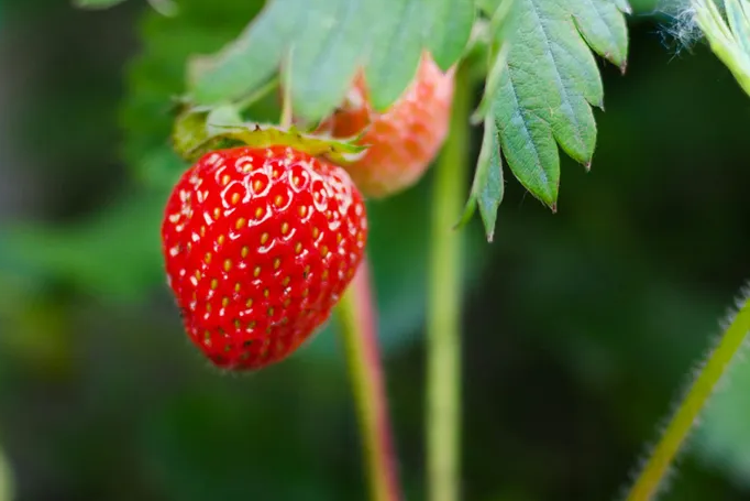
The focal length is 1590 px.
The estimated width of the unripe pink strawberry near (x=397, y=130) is 0.9 inches.
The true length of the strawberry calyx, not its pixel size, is 1.1 inches.
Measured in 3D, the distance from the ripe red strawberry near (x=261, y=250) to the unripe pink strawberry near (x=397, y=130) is 1.2 inches.
